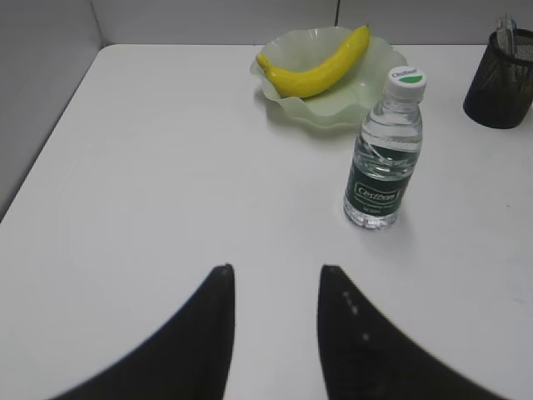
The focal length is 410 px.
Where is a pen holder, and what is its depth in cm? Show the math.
Position in the image: (500, 83)
Opposite edges: (488, 126), (526, 30)
Apparent span = √((526 − 488)² + (126 − 30)²) = 103 px
Real span ≈ 12.9 cm
Depth = focal length × real span / apparent span = 410 × 12.9 / 103 = 51.3 cm
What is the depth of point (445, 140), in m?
0.533
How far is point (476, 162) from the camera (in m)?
0.505
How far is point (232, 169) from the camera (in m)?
0.497
